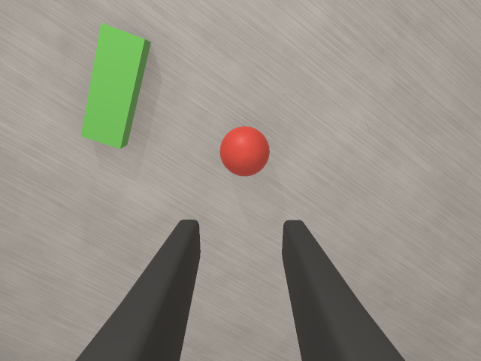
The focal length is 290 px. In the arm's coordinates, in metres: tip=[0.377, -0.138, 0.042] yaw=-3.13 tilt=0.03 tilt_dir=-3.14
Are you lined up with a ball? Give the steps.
Ball: at (244, 151)
Where the gripper would land: (236, 159)
Offset right in the image ≈ 0.006 m
Offset up in the image ≈ 0.007 m
Image right, in the arm's axes = (cos(yaw), sin(yaw)) = (cos(-3.13), sin(-3.13)) = (-1.000, -0.012)
Image up, in the arm's axes = (-sin(yaw), cos(yaw)) = (0.012, -1.000)
Move = offset right · image right + offset up · image up = 0.006 · (-1.000, -0.012) + 0.007 · (0.012, -1.000) = (-0.006, -0.007) m
New position = tip + move = (0.377, -0.138) + (-0.006, -0.007) = (0.371, -0.145) m
Length of the move = √((-0.006)² + (-0.007)²) = 0.009 m
Lined up (within 0.02 m)? 0.009 < 0.02, so yes
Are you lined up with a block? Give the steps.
Block: at (114, 86)
Where the gripper would land: (236, 159)
Offset right in the image ≈ -0.090 m
Offset up in the image ≈ 0.051 m
Image right, in the arm's axes = (cos(yaw), sin(yaw)) = (cos(-3.13), sin(-3.13)) = (-1.000, -0.012)
Image up, in the arm's axes = (-sin(yaw), cos(yaw)) = (0.012, -1.000)
Move = offset right · image right + offset up · image up = -0.090 · (-1.000, -0.012) + 0.051 · (0.012, -1.000) = (0.091, -0.050) m
New position = tip + move = (0.377, -0.138) + (0.091, -0.050) = (0.468, -0.188) m
Length of the move = √(0.091² + (-0.050)²) = 0.104 m
Lined up (within 0.02 m)? 0.104 ≥ 0.02, so no
